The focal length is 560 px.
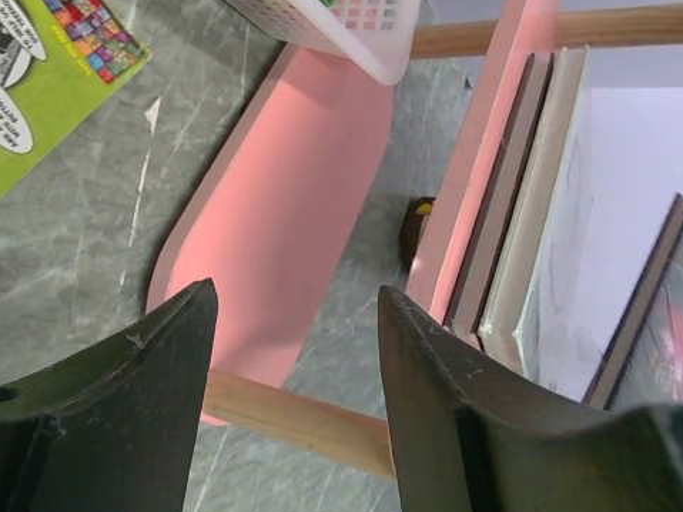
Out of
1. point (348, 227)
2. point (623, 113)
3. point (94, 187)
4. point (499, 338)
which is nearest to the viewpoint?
point (499, 338)

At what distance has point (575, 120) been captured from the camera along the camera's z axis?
1.089ft

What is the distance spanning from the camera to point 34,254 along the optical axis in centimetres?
28.8

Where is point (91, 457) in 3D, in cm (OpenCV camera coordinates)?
(-3.1, 2.5, 7.0)

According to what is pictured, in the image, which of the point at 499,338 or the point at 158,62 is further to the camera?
the point at 158,62

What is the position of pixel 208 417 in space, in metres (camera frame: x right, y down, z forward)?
(-0.092, 0.111, 0.387)

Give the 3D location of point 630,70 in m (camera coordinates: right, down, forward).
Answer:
(0.409, -0.263, 0.790)

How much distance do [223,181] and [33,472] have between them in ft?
1.07

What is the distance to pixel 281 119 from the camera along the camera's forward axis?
0.42 metres

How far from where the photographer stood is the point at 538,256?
0.28 m

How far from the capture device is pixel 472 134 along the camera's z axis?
31.3 cm

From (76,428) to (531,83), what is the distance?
0.36m

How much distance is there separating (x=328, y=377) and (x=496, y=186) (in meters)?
0.34

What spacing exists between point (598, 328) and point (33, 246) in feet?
2.44

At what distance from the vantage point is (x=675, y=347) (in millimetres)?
425

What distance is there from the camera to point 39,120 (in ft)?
0.78

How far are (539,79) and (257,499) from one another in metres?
0.42

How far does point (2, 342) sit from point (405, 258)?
1.732 feet

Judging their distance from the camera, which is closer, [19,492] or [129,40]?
[19,492]

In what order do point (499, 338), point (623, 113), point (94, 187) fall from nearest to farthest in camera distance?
point (499, 338) < point (94, 187) < point (623, 113)

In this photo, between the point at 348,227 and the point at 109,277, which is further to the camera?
the point at 348,227

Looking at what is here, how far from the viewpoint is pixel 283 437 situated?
34.4 centimetres

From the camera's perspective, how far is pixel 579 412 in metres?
0.07
